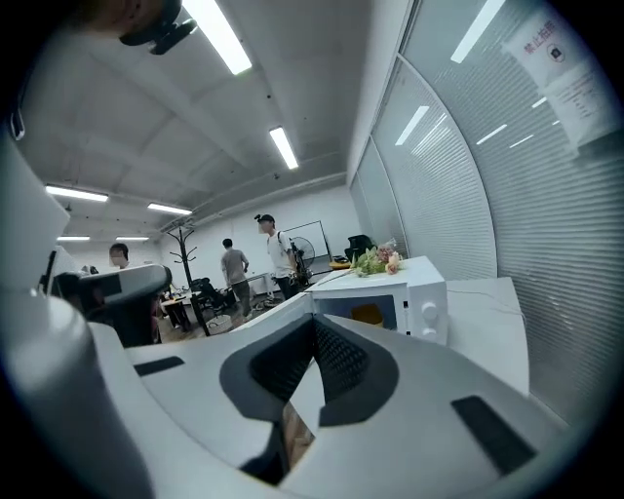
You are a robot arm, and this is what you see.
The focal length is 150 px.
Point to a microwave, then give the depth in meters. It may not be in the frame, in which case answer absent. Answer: (428, 291), 0.34 m
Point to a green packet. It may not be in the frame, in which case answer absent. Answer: absent
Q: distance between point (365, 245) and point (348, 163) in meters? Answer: 2.44
